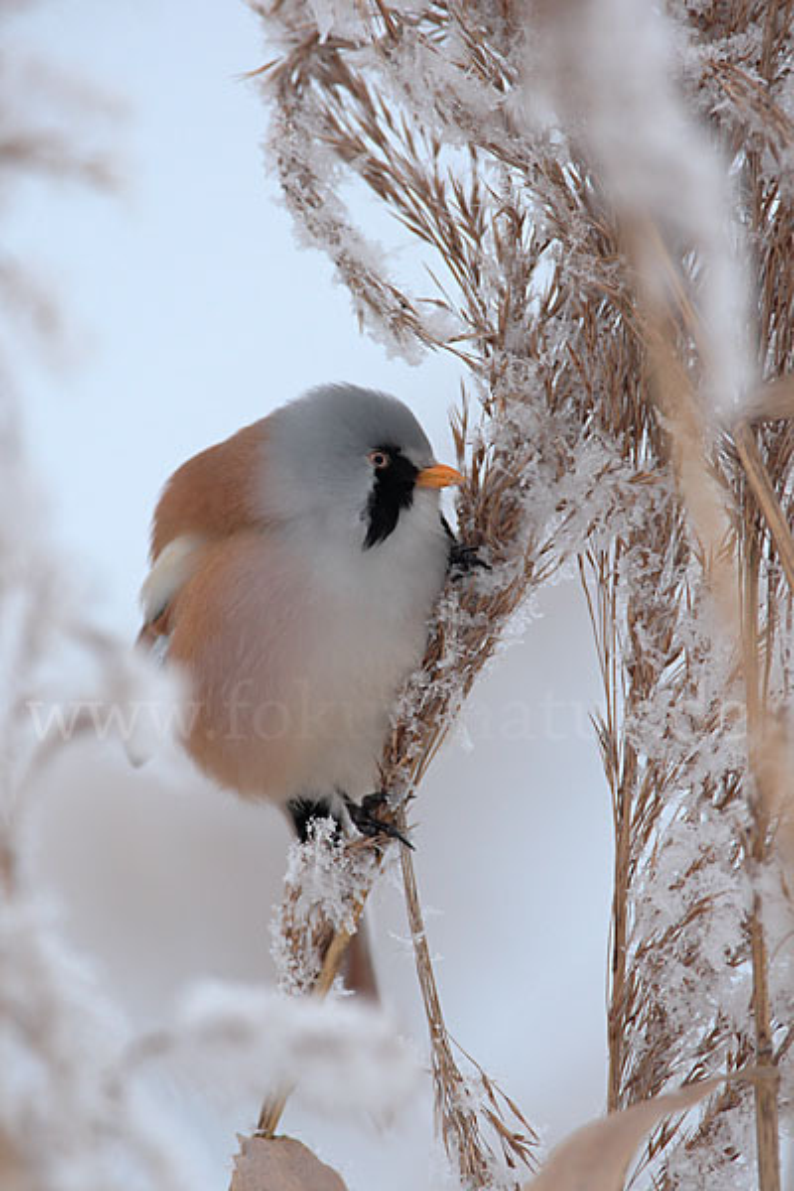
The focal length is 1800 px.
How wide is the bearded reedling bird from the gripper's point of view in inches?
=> 1.8 inches.
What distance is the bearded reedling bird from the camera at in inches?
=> 11.6 inches.
